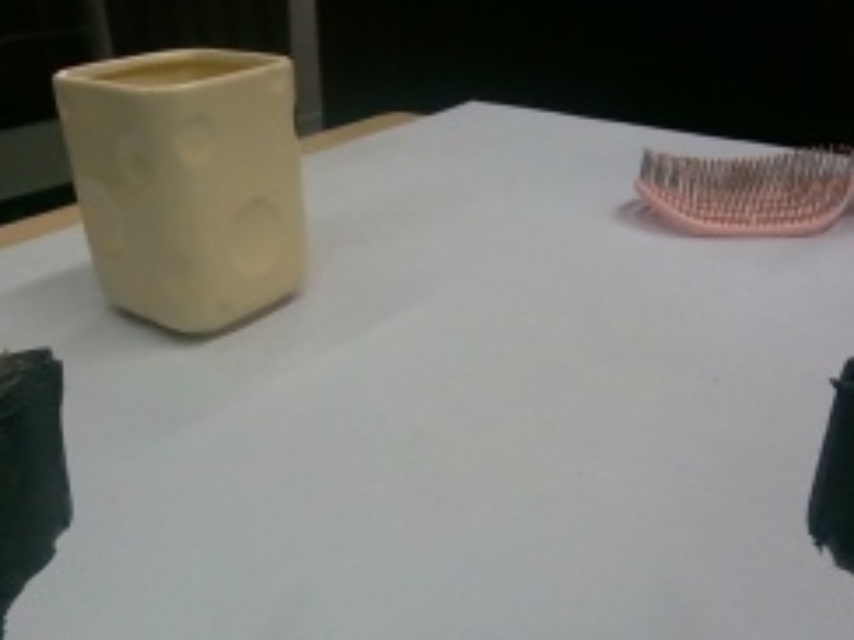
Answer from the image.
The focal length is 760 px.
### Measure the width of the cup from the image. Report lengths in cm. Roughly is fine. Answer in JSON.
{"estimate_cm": 10}

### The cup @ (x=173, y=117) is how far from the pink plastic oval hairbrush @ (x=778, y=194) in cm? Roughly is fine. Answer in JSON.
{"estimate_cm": 35}

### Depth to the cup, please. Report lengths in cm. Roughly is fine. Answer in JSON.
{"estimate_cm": 29}

